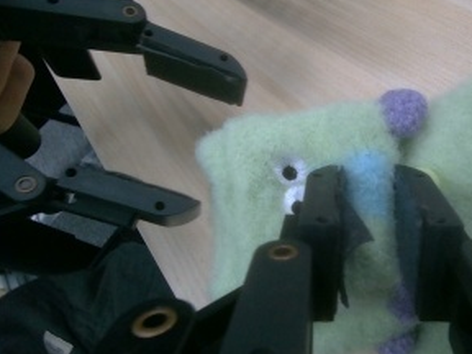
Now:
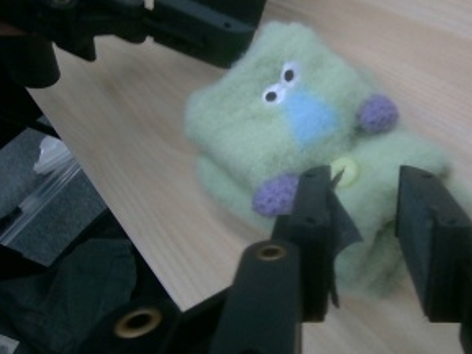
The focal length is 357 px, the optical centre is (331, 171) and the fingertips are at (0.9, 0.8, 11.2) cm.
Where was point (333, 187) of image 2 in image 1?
[424, 333]
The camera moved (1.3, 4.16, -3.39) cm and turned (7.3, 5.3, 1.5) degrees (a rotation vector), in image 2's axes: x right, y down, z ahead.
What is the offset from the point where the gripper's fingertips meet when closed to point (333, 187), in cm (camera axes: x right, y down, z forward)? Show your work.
In image 1: (424, 333)
Lens distortion: small
Without the rotation = (424, 333) rotated by (-7.3, -5.3, -1.5) degrees = (400, 385)
Disparity in y = 385 − 187 = 198 px
Pixels from centre = 385 − 171 = 214 px
Depth = (focal length × move down − pixels from centre × move ahead) / disparity = (357 × 4.16 − 214 × (-3.39)) / 198 = (1485.12 − (-725.46)) / 198 = 2210.58 / 198 = 11.2 cm
Right of the camera = (x − centre x) × depth / focal length = (333 − 331) × 11.2 / 357 = 0.1 cm
Down from the camera = (y − centre y) × depth / focal length = (187 − 171) × 11.2 / 357 = 0.5 cm
Offset = (right, down, depth) − fingertips = (0.1, 0.5, 11.2) − (0.9, 0.8, 11.2) = (-0.8, -0.3, 0.0) cm
If I closed now, would that point be between the fingertips? yes
